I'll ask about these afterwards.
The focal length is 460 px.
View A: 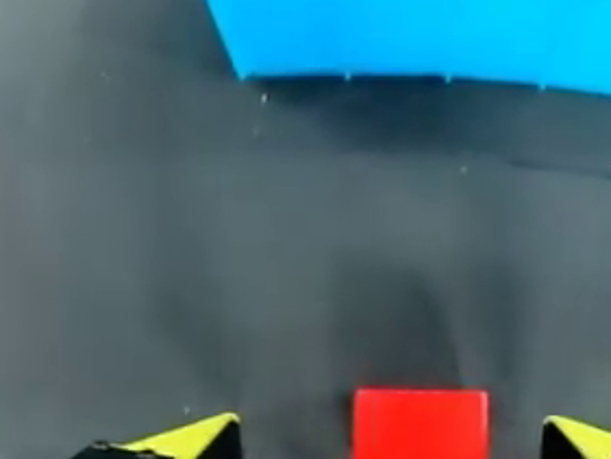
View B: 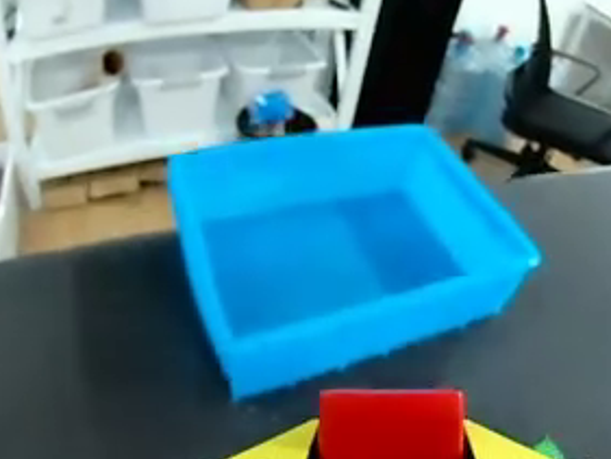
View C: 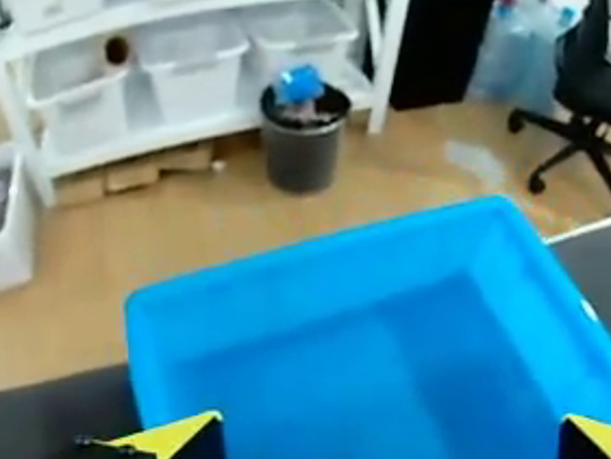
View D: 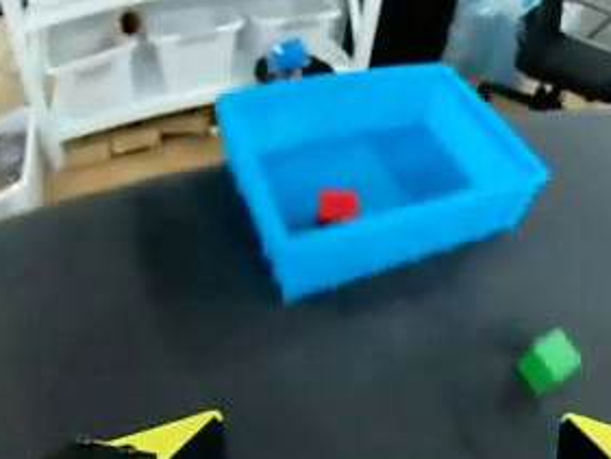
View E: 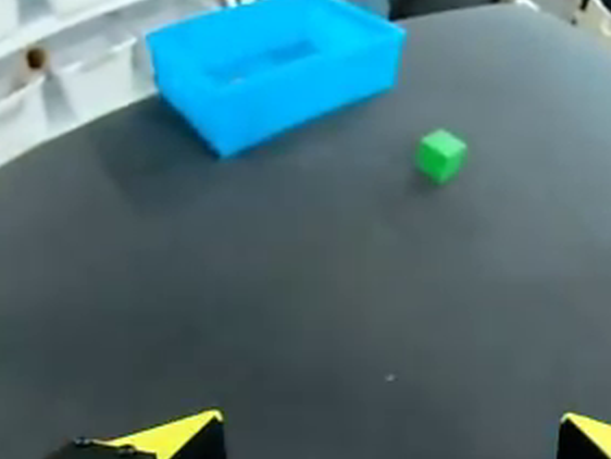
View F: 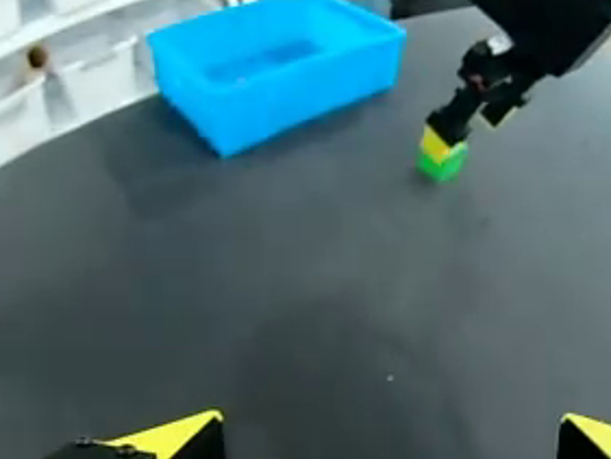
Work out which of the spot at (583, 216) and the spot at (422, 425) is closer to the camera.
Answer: The spot at (422, 425)
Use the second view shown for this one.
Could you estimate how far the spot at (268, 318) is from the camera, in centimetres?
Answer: About 31.9 centimetres
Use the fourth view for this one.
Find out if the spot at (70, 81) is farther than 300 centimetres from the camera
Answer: No
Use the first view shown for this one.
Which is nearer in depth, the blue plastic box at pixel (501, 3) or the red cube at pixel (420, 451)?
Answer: The red cube
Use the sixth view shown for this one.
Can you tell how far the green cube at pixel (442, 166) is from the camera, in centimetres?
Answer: About 38.2 centimetres
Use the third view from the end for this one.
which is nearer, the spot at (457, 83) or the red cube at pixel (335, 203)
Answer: The red cube at pixel (335, 203)
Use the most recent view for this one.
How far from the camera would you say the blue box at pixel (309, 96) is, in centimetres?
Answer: About 43.1 centimetres
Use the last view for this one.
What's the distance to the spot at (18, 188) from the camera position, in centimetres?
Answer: About 38.9 centimetres
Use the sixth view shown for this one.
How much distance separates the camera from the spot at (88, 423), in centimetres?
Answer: About 24.6 centimetres
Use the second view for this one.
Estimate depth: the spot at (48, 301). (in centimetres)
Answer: About 30.9 centimetres
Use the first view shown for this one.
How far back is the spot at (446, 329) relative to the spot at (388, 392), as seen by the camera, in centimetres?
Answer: About 2.9 centimetres
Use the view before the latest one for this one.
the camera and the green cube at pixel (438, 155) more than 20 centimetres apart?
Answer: Yes
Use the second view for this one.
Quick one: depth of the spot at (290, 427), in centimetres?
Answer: About 26.4 centimetres
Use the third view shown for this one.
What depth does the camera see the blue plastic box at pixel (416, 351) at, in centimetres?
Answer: About 27.2 centimetres
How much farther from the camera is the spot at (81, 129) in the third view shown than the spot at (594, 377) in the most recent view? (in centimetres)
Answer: 94.5 centimetres
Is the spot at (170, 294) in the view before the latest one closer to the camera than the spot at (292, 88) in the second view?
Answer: Yes
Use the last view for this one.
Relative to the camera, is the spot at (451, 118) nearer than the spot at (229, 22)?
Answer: Yes
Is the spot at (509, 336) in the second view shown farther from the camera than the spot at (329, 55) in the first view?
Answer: Yes
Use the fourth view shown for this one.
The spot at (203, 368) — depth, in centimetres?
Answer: About 29.3 centimetres
